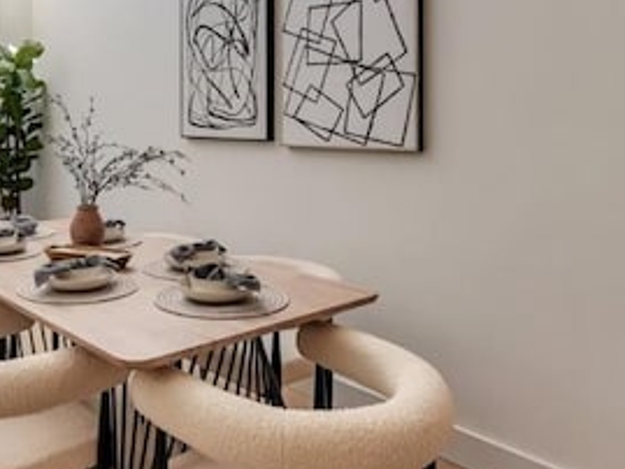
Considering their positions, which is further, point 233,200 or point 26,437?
point 233,200

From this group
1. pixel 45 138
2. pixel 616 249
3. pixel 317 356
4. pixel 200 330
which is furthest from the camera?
pixel 45 138

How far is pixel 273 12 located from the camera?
296 centimetres

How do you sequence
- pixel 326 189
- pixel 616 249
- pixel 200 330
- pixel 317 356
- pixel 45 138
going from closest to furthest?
pixel 200 330
pixel 317 356
pixel 616 249
pixel 326 189
pixel 45 138

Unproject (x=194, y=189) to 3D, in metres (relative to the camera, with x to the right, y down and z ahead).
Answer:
(-0.73, -0.28, 3.63)

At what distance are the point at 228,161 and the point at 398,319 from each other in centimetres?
126

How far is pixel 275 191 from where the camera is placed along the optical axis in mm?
3177

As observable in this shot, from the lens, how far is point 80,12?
4.32m

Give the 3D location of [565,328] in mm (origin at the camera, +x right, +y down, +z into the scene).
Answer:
(804, 285, 2352)

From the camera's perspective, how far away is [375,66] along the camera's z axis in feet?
8.52

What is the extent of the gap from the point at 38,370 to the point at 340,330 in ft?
2.70

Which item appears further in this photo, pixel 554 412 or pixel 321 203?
pixel 321 203

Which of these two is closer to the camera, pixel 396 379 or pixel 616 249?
pixel 396 379

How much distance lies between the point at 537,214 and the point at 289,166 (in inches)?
46.3

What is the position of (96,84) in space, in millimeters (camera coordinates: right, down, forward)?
(-1638, -1131, 4284)

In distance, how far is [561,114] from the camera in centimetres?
224

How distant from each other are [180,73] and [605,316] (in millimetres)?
2480

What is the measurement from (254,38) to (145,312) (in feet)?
6.12

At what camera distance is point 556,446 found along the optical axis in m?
2.43

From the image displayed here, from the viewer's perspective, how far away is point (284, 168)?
10.2 ft

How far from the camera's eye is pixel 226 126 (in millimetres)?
3305

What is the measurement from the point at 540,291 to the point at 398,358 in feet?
3.08

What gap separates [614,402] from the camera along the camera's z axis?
229 centimetres
